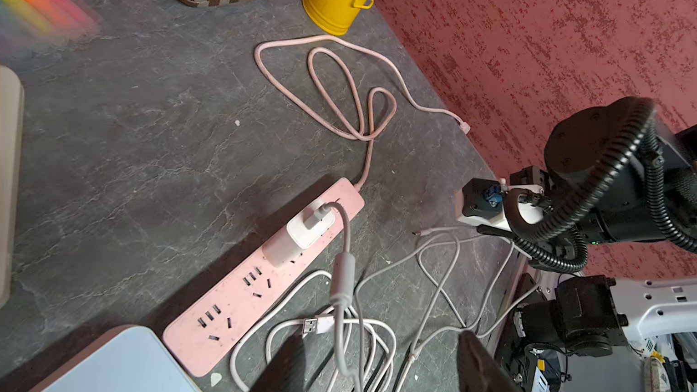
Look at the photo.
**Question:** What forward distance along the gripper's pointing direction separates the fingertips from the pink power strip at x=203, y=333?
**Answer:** 9.5 cm

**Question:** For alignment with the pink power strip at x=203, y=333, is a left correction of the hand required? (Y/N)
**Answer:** Y

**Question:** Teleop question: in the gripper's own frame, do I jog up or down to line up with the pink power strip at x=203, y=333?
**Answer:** down

